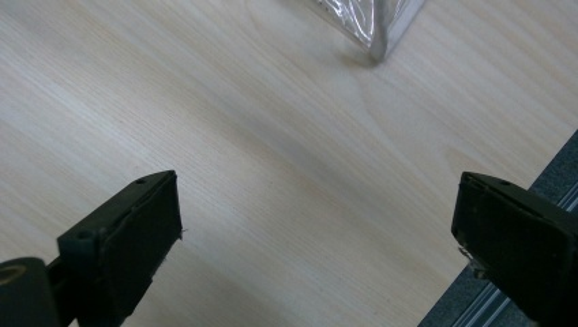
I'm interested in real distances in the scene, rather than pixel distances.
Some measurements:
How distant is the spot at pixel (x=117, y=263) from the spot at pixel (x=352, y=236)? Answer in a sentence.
It comes to 14.7 centimeters.
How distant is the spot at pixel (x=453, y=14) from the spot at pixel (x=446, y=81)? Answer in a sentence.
It comes to 3.9 centimeters.
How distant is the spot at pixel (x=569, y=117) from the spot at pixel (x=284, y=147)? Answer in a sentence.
It comes to 17.9 centimeters.
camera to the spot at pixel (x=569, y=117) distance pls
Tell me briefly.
About 18.4 centimeters.
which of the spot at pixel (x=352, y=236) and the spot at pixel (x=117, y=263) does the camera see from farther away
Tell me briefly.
the spot at pixel (x=352, y=236)
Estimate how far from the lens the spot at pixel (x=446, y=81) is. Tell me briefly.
Roughly 17.9 centimeters.
